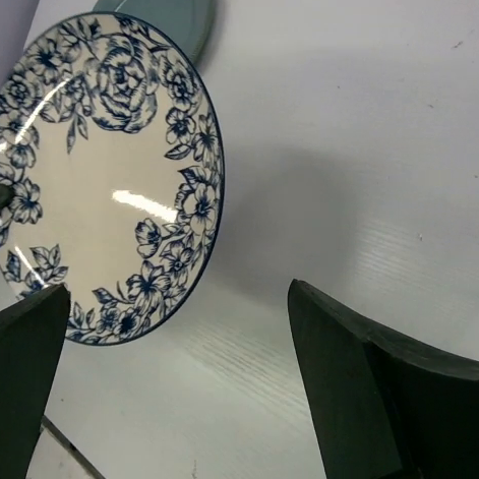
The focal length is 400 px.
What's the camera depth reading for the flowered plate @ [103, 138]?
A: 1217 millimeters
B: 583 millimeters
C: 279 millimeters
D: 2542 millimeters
C: 279 millimeters
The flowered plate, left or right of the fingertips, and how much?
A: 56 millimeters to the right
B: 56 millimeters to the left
B: 56 millimeters to the left
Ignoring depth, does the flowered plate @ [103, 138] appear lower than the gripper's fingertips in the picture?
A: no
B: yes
A: no
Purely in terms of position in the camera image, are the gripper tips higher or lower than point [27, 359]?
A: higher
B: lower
A: higher
